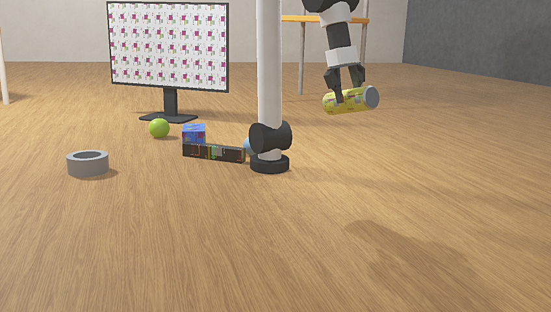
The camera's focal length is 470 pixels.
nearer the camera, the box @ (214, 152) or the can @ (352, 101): the can
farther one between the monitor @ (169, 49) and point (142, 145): the monitor @ (169, 49)
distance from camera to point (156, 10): 199 centimetres
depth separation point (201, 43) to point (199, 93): 91 centimetres
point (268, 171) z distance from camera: 136 centimetres
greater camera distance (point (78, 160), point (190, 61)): point (190, 61)
